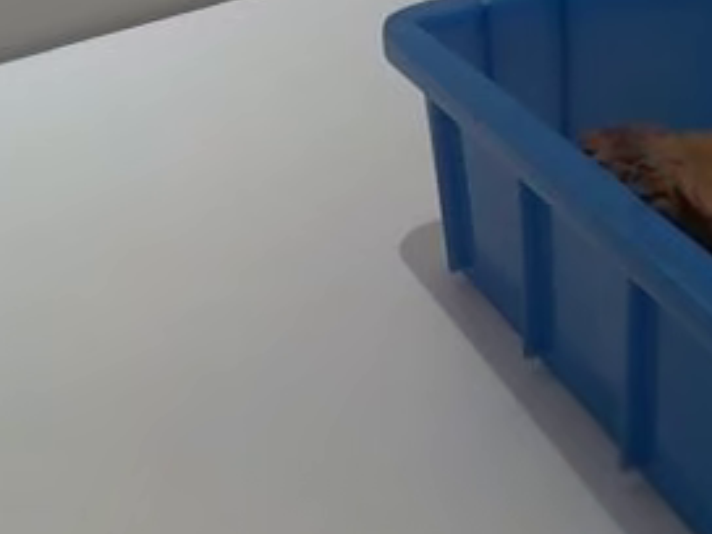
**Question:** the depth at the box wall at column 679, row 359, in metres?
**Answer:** 0.192

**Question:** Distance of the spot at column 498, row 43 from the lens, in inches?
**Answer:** 10.7

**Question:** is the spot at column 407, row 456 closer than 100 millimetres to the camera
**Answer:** no

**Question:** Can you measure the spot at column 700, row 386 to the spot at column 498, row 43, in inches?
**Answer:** 4.7

